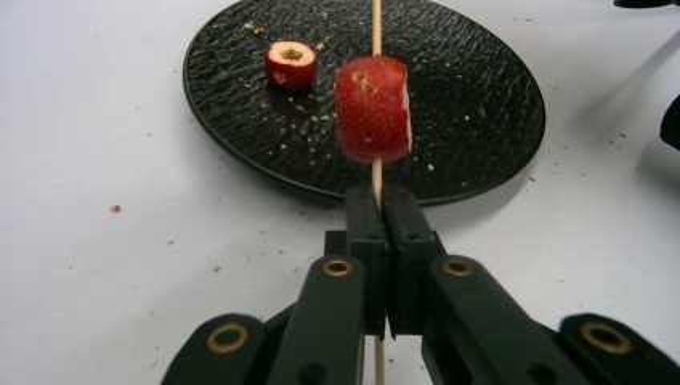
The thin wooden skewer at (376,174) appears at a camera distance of 99 mm.
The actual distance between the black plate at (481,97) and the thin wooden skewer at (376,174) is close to 149 mm.
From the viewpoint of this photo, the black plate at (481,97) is 214 mm away.
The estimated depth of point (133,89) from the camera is 205 mm.
